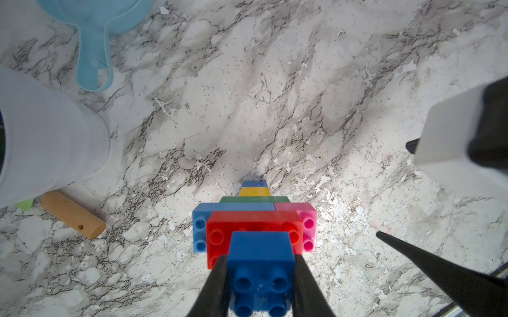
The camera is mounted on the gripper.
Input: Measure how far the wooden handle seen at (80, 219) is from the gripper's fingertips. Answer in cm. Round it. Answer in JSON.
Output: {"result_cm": 26}
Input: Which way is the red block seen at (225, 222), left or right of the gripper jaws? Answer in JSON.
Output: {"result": "left"}
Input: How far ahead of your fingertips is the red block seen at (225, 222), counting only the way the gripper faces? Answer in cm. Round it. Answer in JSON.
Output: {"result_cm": 1}
